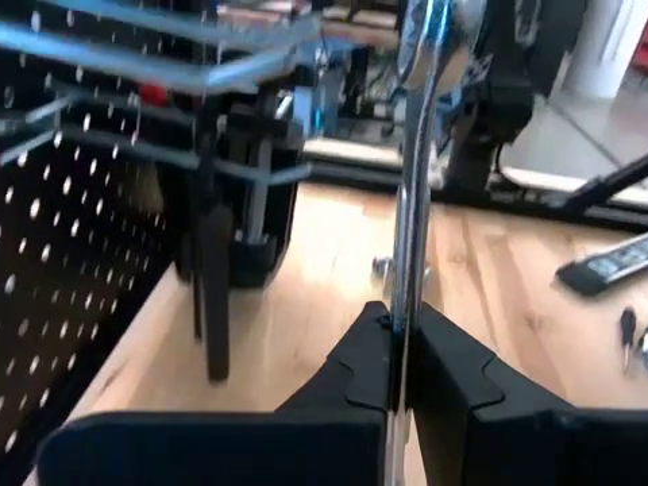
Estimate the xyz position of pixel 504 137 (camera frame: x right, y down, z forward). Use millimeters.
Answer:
(219, -129, 513)

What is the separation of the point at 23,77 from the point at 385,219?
38.3cm

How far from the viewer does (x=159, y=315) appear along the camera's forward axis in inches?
13.89

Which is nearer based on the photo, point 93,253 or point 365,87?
point 93,253

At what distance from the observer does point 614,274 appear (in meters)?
0.428

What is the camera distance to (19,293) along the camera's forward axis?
0.220m

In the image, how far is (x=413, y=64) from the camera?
78mm

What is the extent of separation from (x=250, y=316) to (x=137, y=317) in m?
0.085

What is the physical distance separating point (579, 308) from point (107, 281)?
40.3cm

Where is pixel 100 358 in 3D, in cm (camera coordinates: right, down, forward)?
(-14.9, 7.7, 30.5)

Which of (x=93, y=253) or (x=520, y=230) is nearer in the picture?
(x=93, y=253)

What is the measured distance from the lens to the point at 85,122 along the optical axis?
0.245 m

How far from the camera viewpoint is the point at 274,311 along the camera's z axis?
1.202 ft

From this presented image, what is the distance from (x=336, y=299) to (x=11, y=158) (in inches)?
9.94

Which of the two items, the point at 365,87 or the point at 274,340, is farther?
the point at 365,87

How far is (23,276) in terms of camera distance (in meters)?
0.221

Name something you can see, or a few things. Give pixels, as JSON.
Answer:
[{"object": "wrench", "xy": [409, 176]}, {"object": "hooks", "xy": [199, 74]}]

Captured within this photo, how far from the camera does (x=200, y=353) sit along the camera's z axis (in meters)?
0.322
